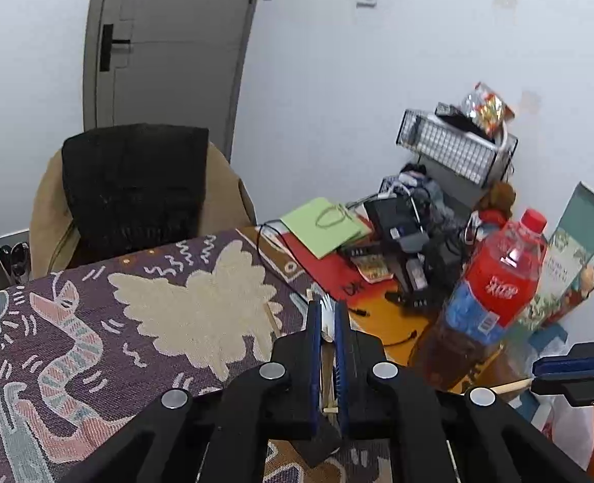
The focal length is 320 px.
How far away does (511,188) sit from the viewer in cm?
58.7

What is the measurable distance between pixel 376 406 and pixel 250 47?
5.845ft

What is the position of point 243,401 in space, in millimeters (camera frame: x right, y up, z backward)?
(-13, -38, -67)

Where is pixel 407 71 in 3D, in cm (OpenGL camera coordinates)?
(32.0, 50.5, -79.9)

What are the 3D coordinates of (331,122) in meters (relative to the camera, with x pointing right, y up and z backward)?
(0.125, 0.446, -1.117)

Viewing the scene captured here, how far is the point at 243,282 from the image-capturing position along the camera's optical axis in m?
0.517

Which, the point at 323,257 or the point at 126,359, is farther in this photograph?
the point at 323,257

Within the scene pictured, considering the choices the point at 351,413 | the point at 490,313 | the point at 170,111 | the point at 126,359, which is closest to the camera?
the point at 351,413

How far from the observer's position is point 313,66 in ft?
3.661

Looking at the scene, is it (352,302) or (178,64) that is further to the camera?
(178,64)

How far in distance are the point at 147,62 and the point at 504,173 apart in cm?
156.0

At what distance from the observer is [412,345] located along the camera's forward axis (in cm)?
47.0

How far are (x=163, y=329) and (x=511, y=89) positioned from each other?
0.876 meters

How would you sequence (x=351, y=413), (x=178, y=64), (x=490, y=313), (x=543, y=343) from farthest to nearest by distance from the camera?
(x=178, y=64) → (x=543, y=343) → (x=490, y=313) → (x=351, y=413)

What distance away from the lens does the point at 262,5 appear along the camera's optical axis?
129.5 cm

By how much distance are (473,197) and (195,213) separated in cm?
67.1

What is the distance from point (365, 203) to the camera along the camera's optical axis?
55.9 centimetres

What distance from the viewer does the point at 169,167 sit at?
569mm

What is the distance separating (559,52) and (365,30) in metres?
0.640

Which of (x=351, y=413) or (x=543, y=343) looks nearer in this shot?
(x=351, y=413)

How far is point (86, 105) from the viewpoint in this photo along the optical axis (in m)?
1.175

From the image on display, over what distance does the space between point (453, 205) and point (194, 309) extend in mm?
661

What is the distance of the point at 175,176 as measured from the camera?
574 mm
